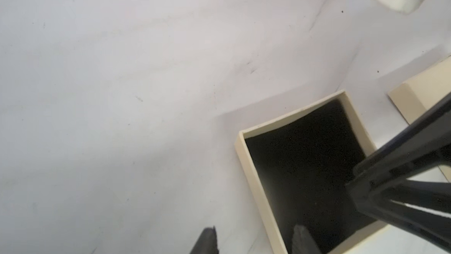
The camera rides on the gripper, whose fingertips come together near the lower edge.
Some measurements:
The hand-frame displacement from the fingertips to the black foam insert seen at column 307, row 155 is 3.5 cm right, 2.6 cm down and 7.9 cm forward.
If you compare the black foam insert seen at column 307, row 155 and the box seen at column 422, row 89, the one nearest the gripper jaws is the black foam insert.
